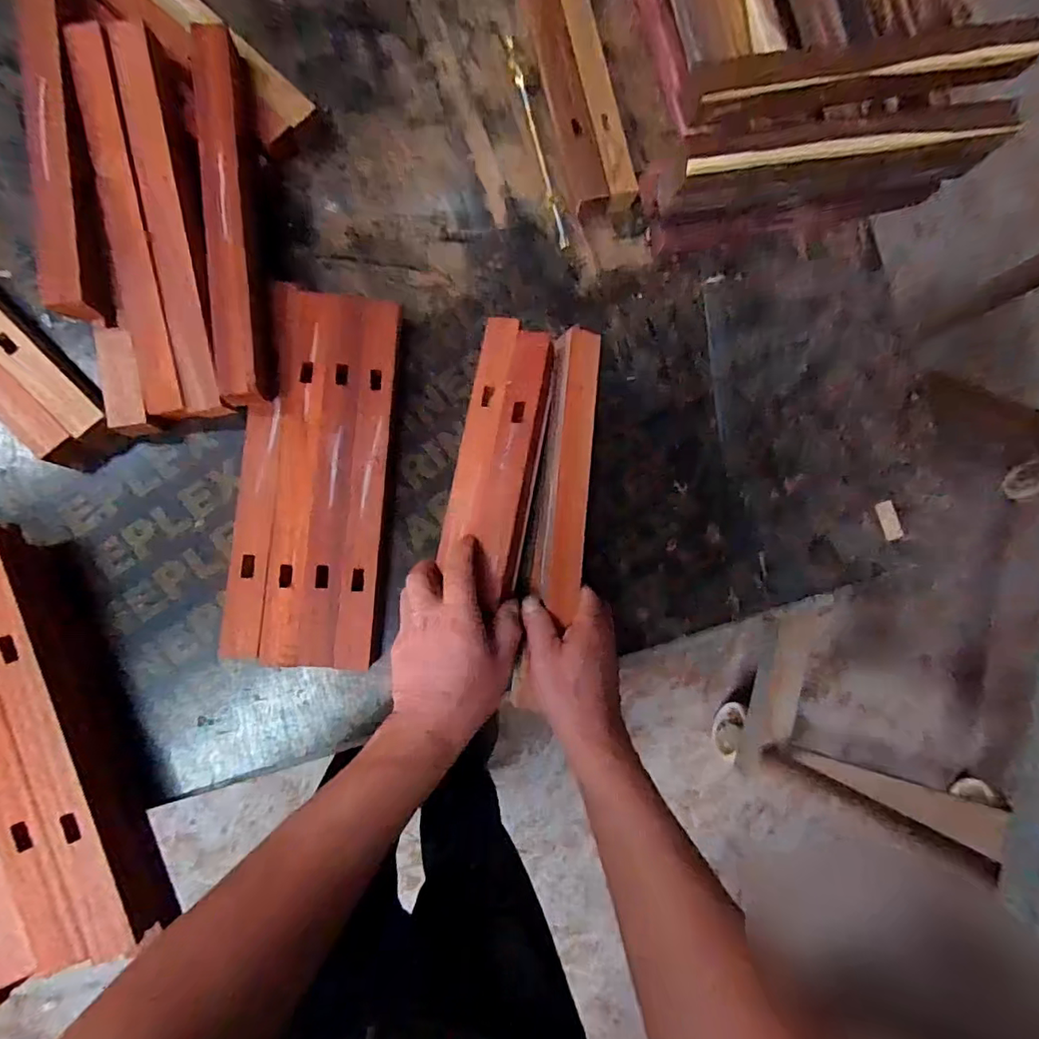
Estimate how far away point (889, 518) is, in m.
0.560
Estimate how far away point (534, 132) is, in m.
0.542
